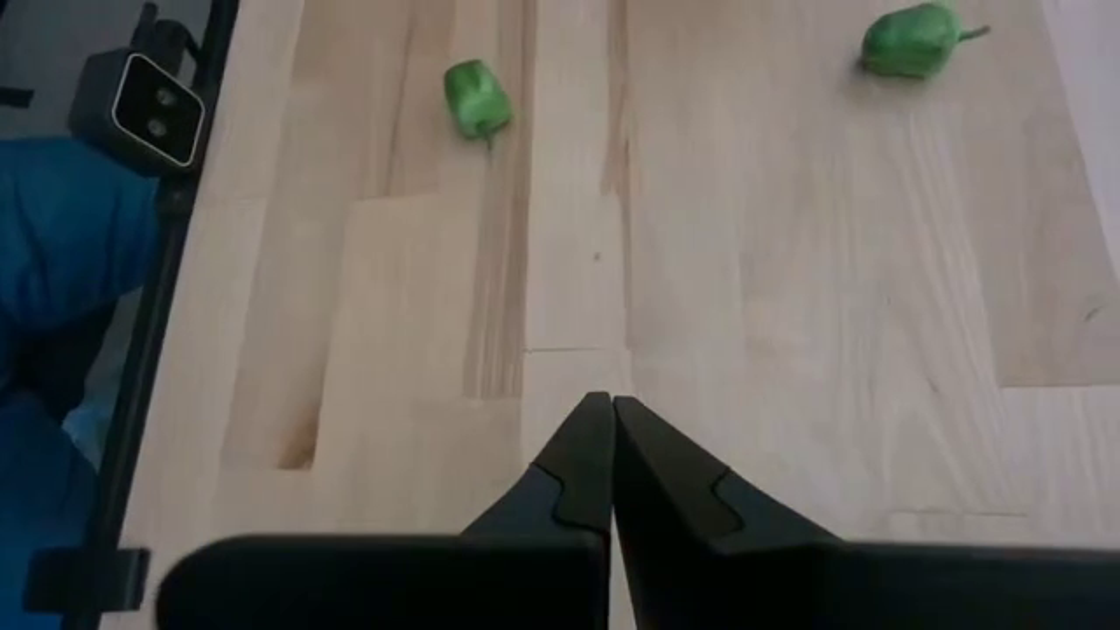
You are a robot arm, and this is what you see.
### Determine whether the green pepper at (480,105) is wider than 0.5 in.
yes

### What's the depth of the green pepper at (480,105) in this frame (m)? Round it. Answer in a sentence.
In this image, the depth of the green pepper at (480,105) is roughly 0.27 m.

